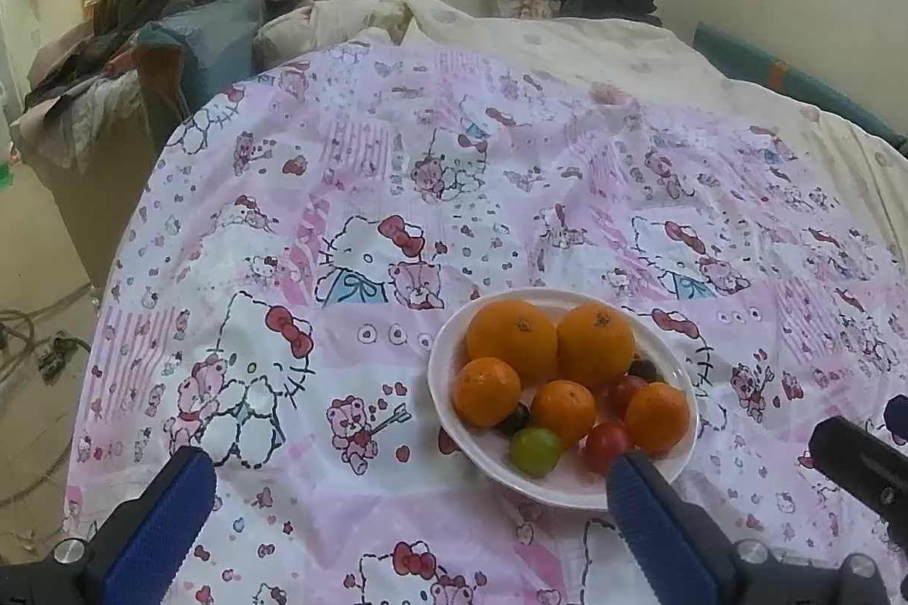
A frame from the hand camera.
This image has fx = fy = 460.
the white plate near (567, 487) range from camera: 10 inches
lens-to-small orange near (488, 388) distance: 11 inches
